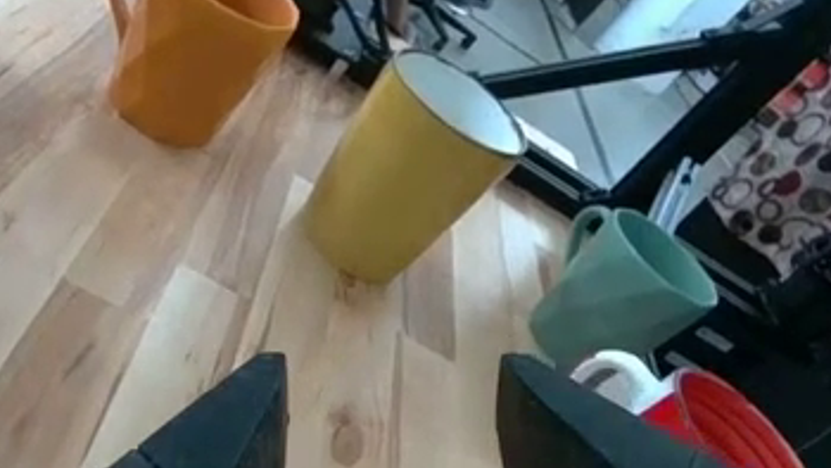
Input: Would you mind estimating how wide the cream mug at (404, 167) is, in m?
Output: ~0.083 m
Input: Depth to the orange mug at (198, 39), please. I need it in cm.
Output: ~41.8 cm
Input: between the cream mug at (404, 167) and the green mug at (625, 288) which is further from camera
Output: The green mug
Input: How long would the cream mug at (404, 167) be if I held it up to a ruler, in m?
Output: ~0.141 m
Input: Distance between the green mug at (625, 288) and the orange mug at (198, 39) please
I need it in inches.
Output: ~12.0 in
